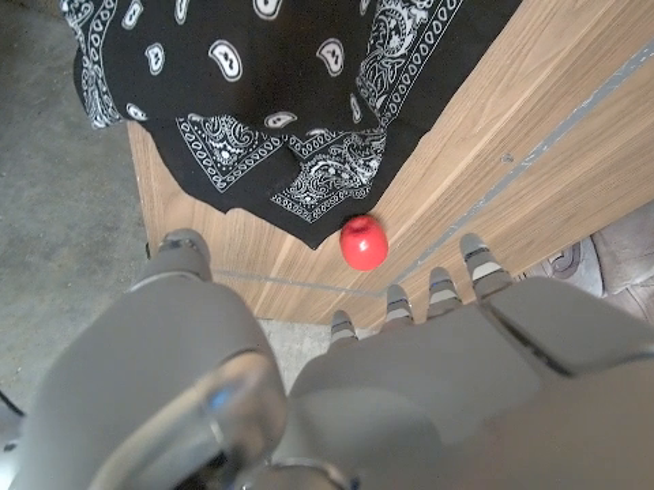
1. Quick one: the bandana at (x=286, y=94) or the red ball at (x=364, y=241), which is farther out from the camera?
The red ball is more distant.
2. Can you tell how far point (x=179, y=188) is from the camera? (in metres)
0.428 m, roughly.
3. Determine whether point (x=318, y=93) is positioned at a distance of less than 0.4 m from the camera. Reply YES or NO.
YES
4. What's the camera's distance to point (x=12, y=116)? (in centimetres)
About 87.9 cm.
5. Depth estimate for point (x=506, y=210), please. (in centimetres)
47.2 cm or so.
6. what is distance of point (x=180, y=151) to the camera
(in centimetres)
The camera is 33.3 cm from point (x=180, y=151).
